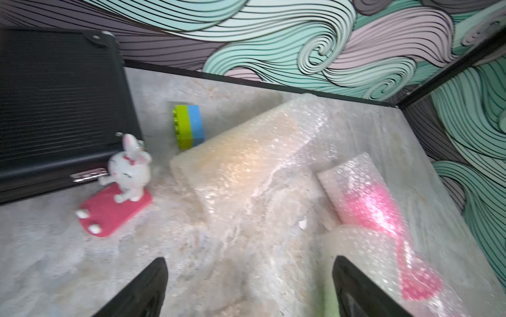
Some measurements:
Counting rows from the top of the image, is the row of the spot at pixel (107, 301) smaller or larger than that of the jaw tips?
larger

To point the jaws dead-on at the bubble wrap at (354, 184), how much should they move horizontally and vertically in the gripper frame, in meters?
right by 0.181, down by 0.085

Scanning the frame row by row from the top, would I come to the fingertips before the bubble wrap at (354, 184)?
no

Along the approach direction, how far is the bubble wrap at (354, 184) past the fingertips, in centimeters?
19.5

